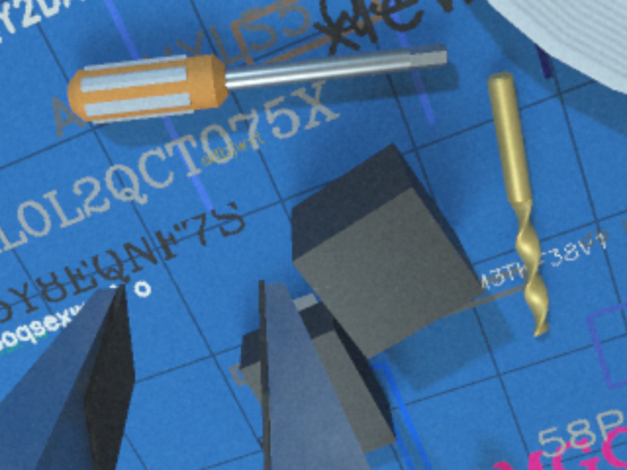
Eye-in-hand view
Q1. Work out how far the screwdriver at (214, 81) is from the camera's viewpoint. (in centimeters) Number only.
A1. 20

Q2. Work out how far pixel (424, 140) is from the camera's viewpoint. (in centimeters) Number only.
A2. 23

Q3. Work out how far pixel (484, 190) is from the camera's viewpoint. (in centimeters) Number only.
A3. 23

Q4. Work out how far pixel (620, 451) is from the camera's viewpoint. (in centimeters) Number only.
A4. 28

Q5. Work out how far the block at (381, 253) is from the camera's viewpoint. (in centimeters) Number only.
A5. 20

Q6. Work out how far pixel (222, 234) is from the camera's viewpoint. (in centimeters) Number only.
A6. 24

